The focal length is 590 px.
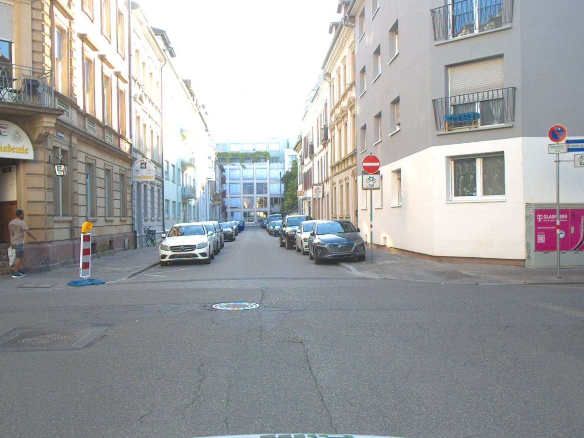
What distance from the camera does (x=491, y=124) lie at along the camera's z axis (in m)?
17.2

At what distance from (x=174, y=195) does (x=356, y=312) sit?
129 feet

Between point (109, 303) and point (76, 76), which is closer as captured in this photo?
point (109, 303)

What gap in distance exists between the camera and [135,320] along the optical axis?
8.59 m

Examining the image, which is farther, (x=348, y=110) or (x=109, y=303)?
(x=348, y=110)

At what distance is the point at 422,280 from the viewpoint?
14475 millimetres

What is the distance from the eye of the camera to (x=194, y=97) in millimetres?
63615

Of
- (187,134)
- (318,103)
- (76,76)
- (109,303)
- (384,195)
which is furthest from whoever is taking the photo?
(187,134)

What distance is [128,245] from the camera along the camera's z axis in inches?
1120

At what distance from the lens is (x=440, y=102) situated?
17.9m

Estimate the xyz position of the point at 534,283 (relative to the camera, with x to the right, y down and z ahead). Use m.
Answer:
(5.57, 1.41, 13.67)

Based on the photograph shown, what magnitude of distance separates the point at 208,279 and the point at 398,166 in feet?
33.6

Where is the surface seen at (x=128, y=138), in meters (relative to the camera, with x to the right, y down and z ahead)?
(-8.19, -3.84, 29.27)

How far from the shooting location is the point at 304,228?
27.2 metres

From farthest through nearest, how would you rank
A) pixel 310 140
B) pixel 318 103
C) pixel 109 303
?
1. pixel 310 140
2. pixel 318 103
3. pixel 109 303

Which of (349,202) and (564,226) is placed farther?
(349,202)

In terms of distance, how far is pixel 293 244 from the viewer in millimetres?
31601

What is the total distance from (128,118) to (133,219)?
4.96m

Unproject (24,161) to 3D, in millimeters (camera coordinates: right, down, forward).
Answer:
(-7809, -1592, 16967)

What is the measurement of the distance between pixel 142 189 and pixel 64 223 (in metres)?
13.6

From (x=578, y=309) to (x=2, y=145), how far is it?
14.7 m

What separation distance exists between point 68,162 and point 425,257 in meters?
12.4

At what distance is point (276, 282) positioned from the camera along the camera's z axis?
1401 centimetres
